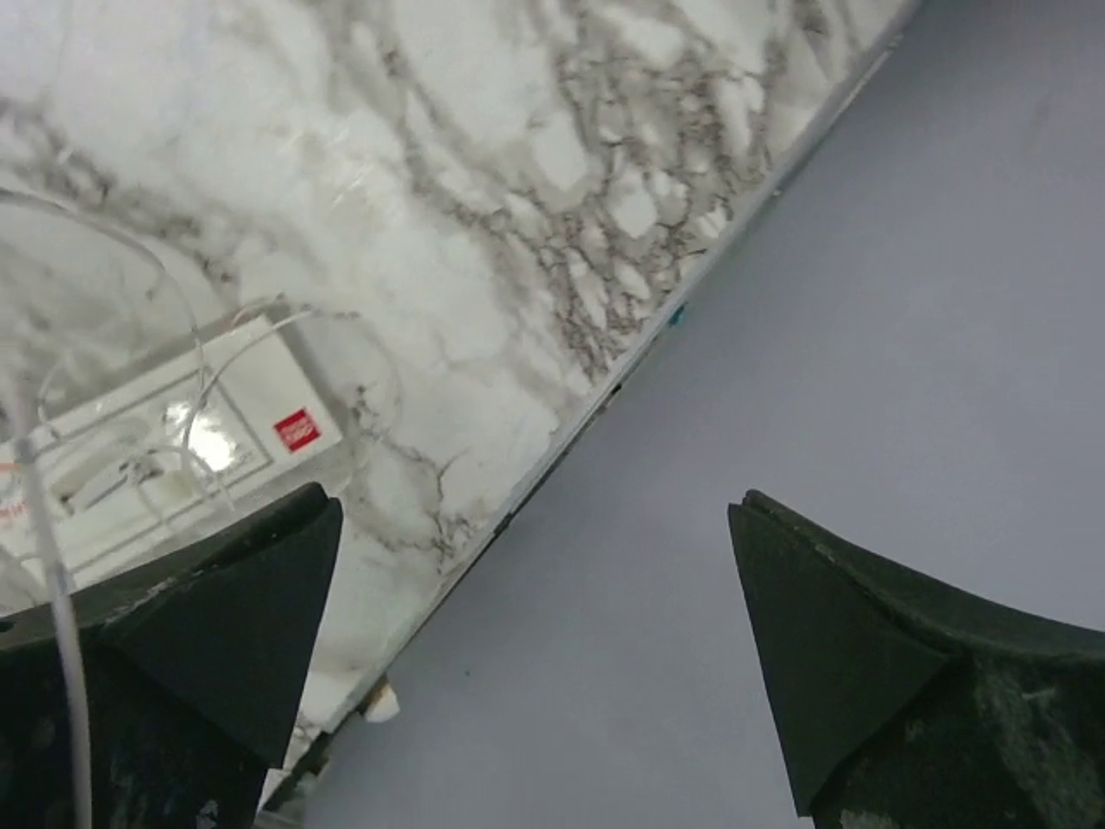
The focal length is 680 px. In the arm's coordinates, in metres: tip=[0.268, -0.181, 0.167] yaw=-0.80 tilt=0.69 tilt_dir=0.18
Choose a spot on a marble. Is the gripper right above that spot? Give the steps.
Marble: pixel (492, 180)
Spot straight below the gripper: (389, 365)
Gap right in the picture ≈ 0.049 m
Gap up in the picture ≈ 0.074 m
Picture right, in the arm's axes = (cos(yaw), sin(yaw)) = (cos(-0.80), sin(-0.80)) = (0.697, -0.717)
Picture up, in the arm's axes = (-sin(yaw), cos(yaw)) = (0.717, 0.697)
Move = gap right × picture right + gap up × picture up = 0.049 × (0.697, -0.717) + 0.074 × (0.717, 0.697) = (0.087, 0.016) m
Goal = tip + move = (0.268, -0.181) + (0.087, 0.016) = (0.355, -0.165) m
Length of the move = √(0.087² + 0.016²) = 0.088 m
Lined up (within 0.02 m)? 0.088 ≥ 0.02, so no
